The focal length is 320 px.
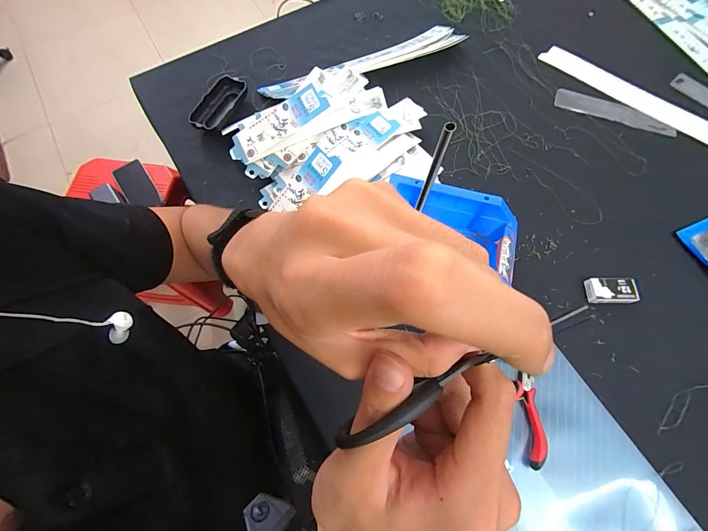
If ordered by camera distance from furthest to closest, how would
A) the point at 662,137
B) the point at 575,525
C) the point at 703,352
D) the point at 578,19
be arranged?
the point at 578,19 > the point at 662,137 > the point at 703,352 > the point at 575,525

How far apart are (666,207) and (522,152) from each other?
23.2cm

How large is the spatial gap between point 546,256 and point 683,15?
2.237 feet

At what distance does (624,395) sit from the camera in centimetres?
40.5

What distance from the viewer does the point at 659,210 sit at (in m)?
0.500

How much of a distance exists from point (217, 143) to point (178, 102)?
0.147 meters

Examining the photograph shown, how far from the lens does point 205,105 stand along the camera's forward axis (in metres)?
0.552

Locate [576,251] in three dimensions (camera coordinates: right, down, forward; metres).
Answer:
(0.332, -0.021, 0.476)

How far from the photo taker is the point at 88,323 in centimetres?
23.5

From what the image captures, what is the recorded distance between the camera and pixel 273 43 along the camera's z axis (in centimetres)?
64.2

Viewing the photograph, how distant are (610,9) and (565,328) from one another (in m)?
0.734

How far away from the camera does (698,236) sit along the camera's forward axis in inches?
19.08

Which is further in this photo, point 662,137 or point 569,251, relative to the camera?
point 662,137

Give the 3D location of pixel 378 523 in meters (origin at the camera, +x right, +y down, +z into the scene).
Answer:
(0.011, 0.111, 0.137)

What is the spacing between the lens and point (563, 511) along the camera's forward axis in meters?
0.362

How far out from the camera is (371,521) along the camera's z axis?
13.8 centimetres

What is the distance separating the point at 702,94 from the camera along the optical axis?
60.1 centimetres

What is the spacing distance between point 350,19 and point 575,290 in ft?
2.199

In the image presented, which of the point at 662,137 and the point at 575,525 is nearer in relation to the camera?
the point at 575,525

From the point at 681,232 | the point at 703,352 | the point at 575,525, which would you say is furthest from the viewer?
the point at 681,232

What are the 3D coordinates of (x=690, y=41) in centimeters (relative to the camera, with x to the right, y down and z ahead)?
(68.3, -45.6, 65.0)

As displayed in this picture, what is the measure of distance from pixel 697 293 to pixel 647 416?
0.204m

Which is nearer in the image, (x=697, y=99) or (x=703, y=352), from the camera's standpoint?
(x=703, y=352)
